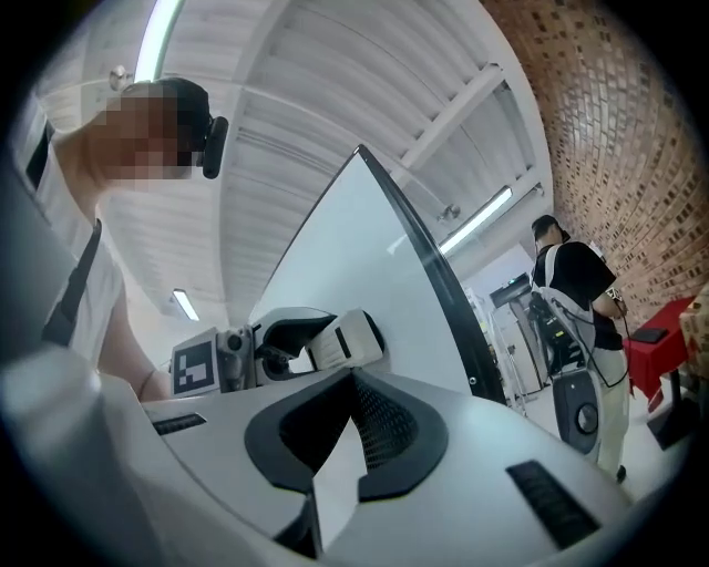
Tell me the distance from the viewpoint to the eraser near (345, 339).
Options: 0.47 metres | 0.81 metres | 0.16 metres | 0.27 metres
0.16 metres

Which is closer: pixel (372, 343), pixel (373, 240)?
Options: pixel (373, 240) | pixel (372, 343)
pixel (372, 343)

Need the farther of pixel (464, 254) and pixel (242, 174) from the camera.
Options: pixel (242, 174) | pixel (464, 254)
pixel (464, 254)

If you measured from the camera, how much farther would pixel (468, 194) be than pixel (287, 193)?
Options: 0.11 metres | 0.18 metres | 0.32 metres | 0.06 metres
0.32 metres

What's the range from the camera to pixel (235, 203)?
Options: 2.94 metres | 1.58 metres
1.58 metres

